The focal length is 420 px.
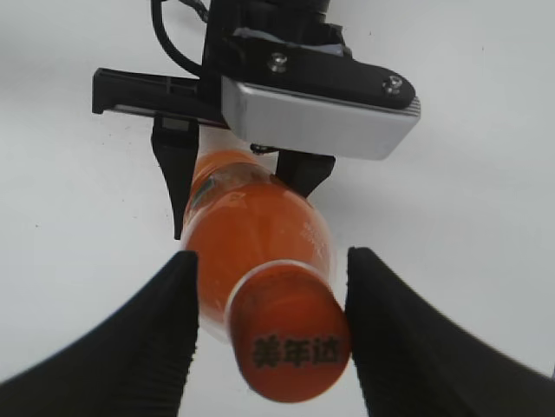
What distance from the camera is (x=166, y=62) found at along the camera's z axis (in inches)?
12.24

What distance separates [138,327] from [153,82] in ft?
0.548

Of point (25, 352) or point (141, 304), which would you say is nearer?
point (141, 304)

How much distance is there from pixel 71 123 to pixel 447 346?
0.977 feet

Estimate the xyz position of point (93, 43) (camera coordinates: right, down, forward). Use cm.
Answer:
(-12.9, -10.4, 29.8)

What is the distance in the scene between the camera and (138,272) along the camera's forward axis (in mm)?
327

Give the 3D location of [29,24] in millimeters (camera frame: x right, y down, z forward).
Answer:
(-167, -113, 286)

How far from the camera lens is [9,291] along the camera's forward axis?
1.005ft

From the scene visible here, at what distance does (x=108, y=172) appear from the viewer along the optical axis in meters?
0.312

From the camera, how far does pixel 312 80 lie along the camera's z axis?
14.7 centimetres

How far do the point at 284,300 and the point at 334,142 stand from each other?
0.239ft

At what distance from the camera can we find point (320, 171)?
0.791 ft

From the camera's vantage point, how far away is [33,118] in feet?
0.970

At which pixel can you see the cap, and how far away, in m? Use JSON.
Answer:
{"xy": [288, 344], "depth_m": 0.104}

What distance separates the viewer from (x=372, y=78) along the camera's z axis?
6.26 inches

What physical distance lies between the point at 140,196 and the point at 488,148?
305mm

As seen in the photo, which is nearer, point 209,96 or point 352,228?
point 209,96
